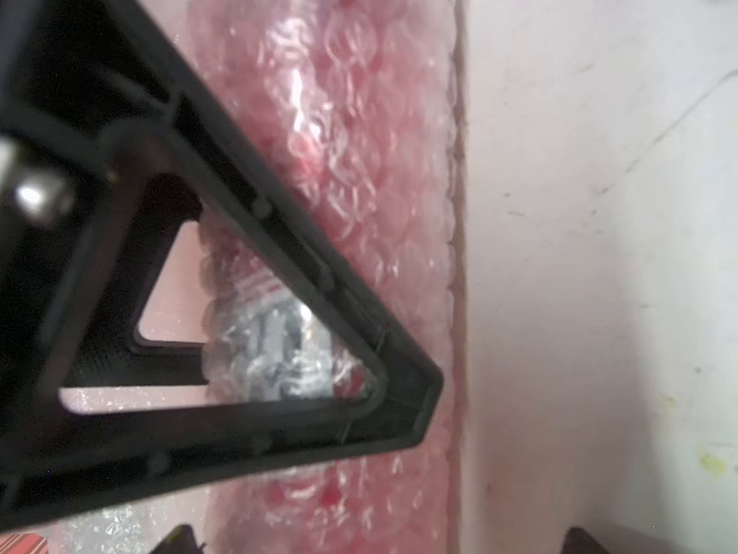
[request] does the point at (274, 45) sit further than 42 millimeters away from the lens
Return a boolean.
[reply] True
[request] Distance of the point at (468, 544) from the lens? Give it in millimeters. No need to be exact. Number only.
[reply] 111
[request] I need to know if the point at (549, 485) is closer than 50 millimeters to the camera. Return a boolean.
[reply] False
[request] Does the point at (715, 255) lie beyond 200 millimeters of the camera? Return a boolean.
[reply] False
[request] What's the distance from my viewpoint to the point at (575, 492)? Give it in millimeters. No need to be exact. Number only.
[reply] 93
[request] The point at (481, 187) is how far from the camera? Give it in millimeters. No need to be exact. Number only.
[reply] 108
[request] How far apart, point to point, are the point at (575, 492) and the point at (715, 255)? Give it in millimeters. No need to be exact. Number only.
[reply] 53
